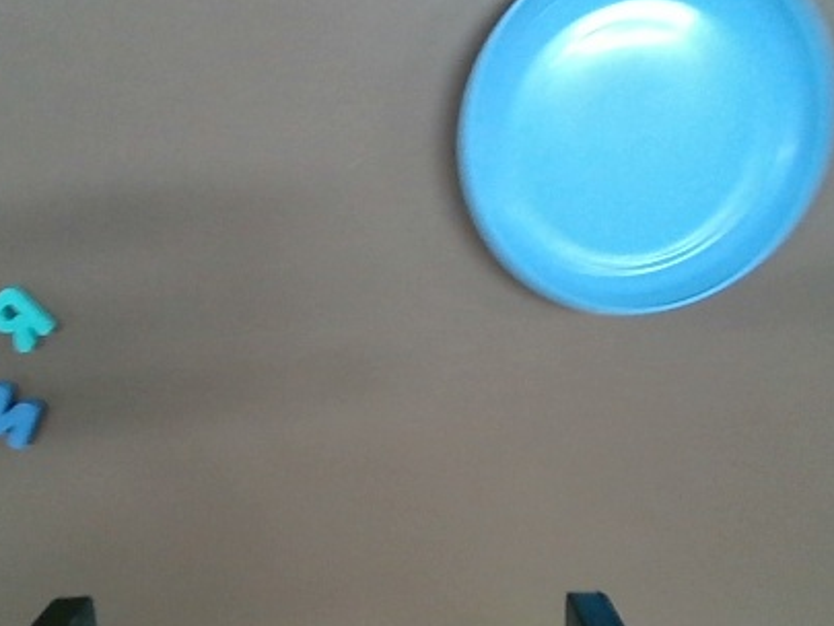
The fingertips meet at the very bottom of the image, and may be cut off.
1. From the camera's perspective on the wrist, up or down to point at the blue plate seen at (649, 116)?
up
2. Is the blue plate seen at (649, 116) still farther away than 0.4m along the line the tool tip is pointing?
no
3. lateral offset of the blue plate seen at (649, 116) from the gripper fingers?
right by 0.157m
